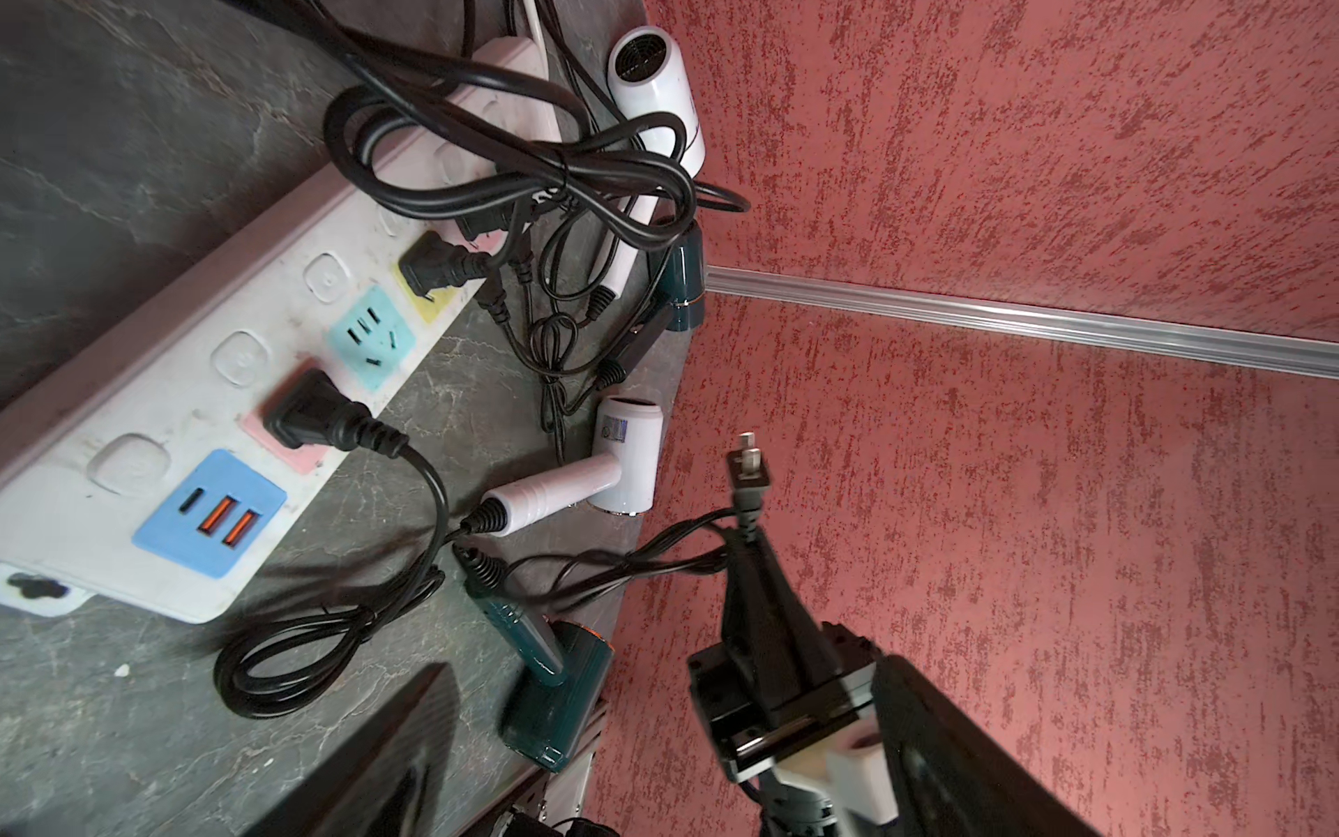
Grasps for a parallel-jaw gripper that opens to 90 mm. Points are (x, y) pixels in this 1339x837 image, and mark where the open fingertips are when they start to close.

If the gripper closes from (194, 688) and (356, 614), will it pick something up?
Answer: No

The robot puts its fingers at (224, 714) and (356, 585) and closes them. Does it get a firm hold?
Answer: No

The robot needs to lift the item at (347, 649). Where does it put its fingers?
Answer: [[247, 733], [324, 565]]

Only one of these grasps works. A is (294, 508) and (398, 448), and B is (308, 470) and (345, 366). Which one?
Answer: B

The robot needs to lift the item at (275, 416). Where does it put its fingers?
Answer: [[302, 473], [345, 363]]

